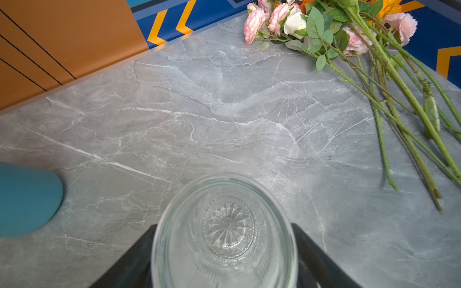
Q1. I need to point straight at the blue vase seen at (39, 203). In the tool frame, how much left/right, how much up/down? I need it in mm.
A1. Left by 281 mm, down by 103 mm.

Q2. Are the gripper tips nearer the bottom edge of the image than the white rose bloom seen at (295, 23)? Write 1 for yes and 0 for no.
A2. 1.

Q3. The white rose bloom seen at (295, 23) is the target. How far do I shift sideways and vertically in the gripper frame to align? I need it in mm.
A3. Right by 160 mm, up by 144 mm.

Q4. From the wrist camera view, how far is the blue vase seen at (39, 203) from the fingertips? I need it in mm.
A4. 323 mm.

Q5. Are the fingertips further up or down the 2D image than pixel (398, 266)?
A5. Up.

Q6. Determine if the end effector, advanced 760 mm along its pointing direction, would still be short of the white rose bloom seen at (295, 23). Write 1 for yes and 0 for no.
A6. 0

